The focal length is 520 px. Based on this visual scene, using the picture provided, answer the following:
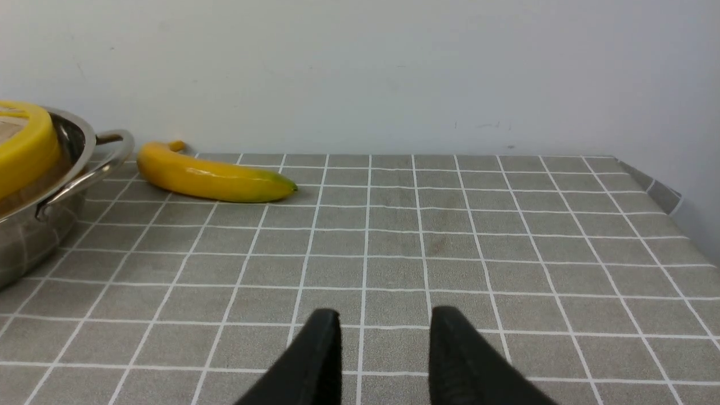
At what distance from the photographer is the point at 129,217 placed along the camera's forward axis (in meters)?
0.481

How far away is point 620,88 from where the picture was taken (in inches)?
21.73

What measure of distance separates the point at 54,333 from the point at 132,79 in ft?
1.011

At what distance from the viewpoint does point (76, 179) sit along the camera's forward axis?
396 mm

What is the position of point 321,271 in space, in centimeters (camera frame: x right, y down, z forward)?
(-3.1, 5.5, 41.4)

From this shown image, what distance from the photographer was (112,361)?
1.106ft

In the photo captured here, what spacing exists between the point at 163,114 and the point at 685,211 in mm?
631

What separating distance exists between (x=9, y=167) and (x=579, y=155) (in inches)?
21.49

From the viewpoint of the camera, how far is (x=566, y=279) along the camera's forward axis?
403 mm

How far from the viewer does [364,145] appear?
23.62 inches

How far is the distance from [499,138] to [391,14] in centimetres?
18.4

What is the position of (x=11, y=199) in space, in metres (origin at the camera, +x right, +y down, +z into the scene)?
(-0.248, -0.002, 0.375)

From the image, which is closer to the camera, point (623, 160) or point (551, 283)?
point (551, 283)

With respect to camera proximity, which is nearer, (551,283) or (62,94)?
(551,283)

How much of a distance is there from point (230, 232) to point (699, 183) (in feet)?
1.776

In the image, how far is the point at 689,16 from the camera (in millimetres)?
510

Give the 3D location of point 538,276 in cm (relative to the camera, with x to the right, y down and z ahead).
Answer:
(14.0, 5.8, 40.6)

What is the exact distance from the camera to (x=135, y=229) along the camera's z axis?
1.525 feet

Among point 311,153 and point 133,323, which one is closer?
point 133,323

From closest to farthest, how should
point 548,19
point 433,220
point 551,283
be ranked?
1. point 551,283
2. point 433,220
3. point 548,19

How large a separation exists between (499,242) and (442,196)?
0.087 m

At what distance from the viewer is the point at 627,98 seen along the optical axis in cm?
55.8

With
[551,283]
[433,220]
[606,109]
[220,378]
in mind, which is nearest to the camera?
[220,378]
